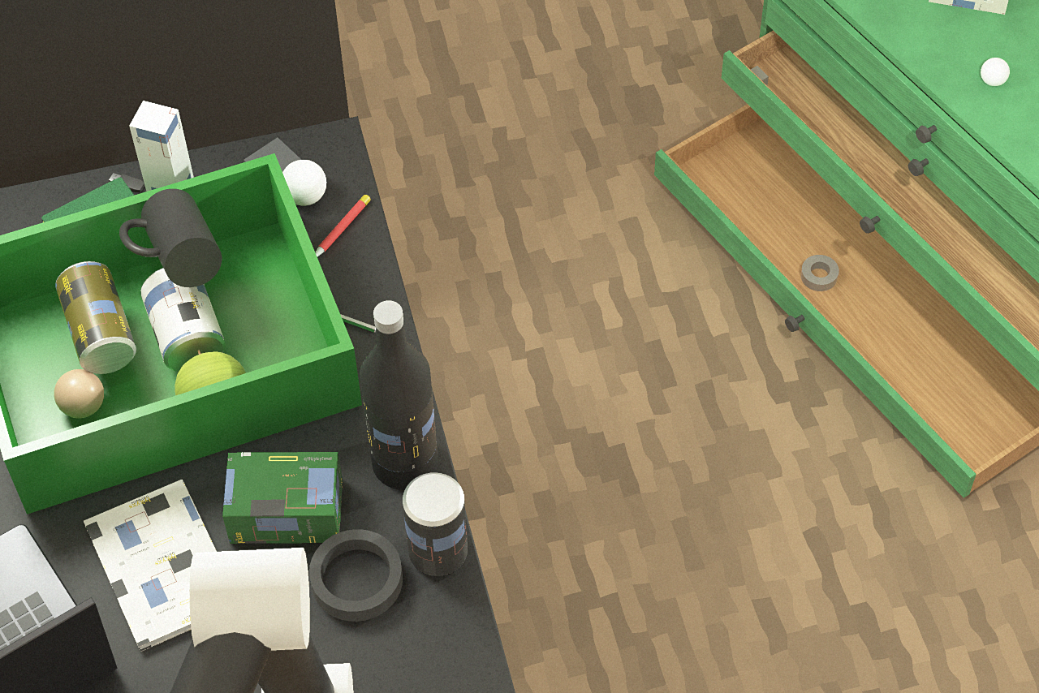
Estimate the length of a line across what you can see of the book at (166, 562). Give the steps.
Actual size: about 11.8 cm
Edges: (112, 586), (212, 542)
Size in pixels = sqrt((212 - 112)^2 + (586 - 542)^2) = 109 px
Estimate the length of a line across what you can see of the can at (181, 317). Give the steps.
Actual size: about 10.9 cm
Edges: (165, 272), (196, 356)
Size in pixels = sqrt((196 - 165)^2 + (356 - 272)^2) = 90 px
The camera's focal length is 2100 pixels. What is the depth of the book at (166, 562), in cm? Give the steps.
Depth = focal length * actual size / size in pixels = 2100 * 11.8 / 109 = 227.3 cm
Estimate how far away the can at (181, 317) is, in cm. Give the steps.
Depth = focal length * actual size / size in pixels = 2100 * 10.9 / 90 = 254.3 cm
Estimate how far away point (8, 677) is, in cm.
210.0
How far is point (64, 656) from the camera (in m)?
2.143
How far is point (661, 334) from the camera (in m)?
3.445
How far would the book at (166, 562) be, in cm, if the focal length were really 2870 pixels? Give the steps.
Depth = focal length * actual size / size in pixels = 2870 * 11.8 / 109 = 310.7 cm
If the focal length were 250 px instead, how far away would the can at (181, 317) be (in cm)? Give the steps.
Depth = focal length * actual size / size in pixels = 250 * 10.9 / 90 = 30.3 cm
